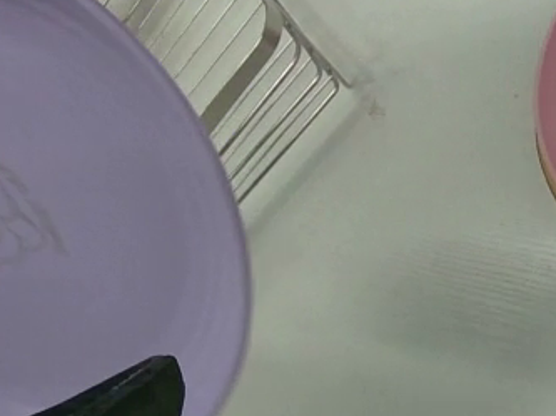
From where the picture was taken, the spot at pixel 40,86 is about 209 mm away.
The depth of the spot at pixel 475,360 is 376 mm.
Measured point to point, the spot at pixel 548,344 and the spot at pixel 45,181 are 270 mm apart.
